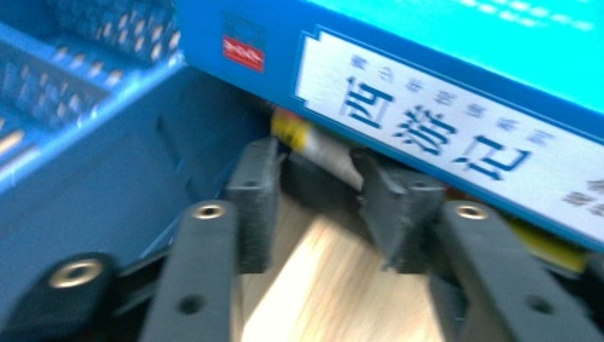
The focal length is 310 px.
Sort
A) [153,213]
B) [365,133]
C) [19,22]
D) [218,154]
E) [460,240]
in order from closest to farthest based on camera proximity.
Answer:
1. [460,240]
2. [365,133]
3. [153,213]
4. [218,154]
5. [19,22]

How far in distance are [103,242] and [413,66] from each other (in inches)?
4.38

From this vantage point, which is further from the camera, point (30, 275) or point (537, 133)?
point (30, 275)

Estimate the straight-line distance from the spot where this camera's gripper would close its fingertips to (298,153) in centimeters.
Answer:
4.1

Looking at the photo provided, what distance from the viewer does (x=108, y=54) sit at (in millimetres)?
263

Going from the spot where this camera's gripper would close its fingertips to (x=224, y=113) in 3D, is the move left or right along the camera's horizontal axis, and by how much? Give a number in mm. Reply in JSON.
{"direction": "left", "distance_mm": 38}

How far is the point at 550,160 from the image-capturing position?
0.226ft

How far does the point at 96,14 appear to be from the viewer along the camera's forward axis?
23.2cm

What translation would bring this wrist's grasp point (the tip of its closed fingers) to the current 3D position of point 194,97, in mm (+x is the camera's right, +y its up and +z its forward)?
(-45, 23, 7)

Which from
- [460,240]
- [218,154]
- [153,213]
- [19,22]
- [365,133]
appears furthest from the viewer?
[19,22]

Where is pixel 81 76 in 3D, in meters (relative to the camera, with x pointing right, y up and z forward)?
(-0.078, 0.034, 0.109)

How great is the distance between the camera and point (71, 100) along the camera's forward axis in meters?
0.131

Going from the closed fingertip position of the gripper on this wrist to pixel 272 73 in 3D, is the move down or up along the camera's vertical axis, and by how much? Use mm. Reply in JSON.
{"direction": "up", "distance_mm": 23}

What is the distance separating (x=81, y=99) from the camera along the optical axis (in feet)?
0.403

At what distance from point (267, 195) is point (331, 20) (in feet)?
0.146

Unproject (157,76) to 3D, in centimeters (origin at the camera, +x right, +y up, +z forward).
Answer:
(-4.7, 3.1, 9.9)

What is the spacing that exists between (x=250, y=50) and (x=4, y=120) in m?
0.233

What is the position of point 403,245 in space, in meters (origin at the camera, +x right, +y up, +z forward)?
(0.027, -0.020, 0.081)

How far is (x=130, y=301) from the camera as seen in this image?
0.062m

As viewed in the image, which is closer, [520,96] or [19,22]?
[520,96]

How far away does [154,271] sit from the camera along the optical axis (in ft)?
0.225

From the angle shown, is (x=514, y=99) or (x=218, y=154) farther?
(x=218, y=154)

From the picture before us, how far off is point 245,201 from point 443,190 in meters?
0.050

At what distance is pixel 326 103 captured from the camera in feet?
0.285

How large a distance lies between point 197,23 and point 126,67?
21.0 centimetres

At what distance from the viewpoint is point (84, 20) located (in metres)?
0.246
